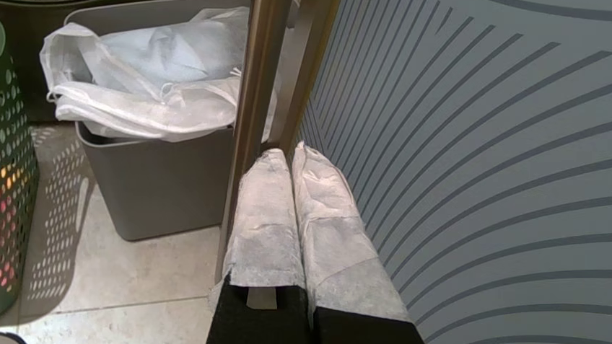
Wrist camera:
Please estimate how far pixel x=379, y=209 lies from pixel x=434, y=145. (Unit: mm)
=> approx. 83 mm
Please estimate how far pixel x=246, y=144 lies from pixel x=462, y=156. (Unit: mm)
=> approx. 182 mm
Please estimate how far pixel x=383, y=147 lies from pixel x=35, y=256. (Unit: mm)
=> approx. 644 mm
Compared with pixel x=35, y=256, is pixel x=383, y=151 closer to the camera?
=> yep
